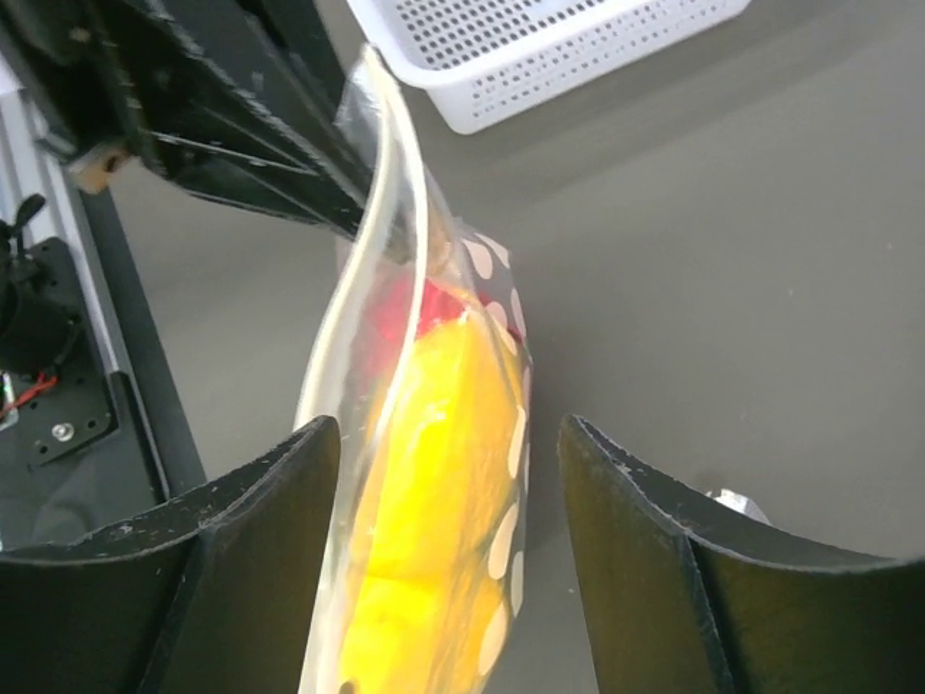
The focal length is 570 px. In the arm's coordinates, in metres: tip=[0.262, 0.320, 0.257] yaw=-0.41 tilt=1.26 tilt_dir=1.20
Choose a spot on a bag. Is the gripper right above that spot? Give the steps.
Bag: at (454, 422)
Going straight down, the gripper lands at: (469, 469)
Offset right in the image ≈ -0.005 m
Offset up in the image ≈ 0.015 m
Image right, in the arm's axes = (cos(yaw), sin(yaw)) = (cos(-0.41), sin(-0.41)) = (0.917, -0.399)
Image up, in the arm's axes = (-sin(yaw), cos(yaw)) = (0.399, 0.917)
Move = offset right × image right + offset up × image up = -0.005 × (0.917, -0.399) + 0.015 × (0.399, 0.917) = (0.001, 0.016) m
New position = tip + move = (0.262, 0.320) + (0.001, 0.016) = (0.263, 0.336) m
Length of the move = √(0.001² + 0.016²) = 0.016 m
Lined up (within 0.02 m)? 0.016 < 0.02, so yes
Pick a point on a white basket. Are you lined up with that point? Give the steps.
White basket: at (489, 58)
Going straight down, the gripper lands at: (469, 469)
Offset right in the image ≈ 0.008 m
Offset up in the image ≈ 0.282 m
Image right, in the arm's axes = (cos(yaw), sin(yaw)) = (cos(-0.41), sin(-0.41)) = (0.917, -0.399)
Image up, in the arm's axes = (-sin(yaw), cos(yaw)) = (0.399, 0.917)
Move = offset right × image right + offset up × image up = 0.008 × (0.917, -0.399) + 0.282 × (0.399, 0.917) = (0.120, 0.255) m
New position = tip + move = (0.262, 0.320) + (0.120, 0.255) = (0.382, 0.575) m
Length of the move = √(0.120² + 0.255²) = 0.282 m
Lined up (within 0.02 m)? 0.282 ≥ 0.02, so no
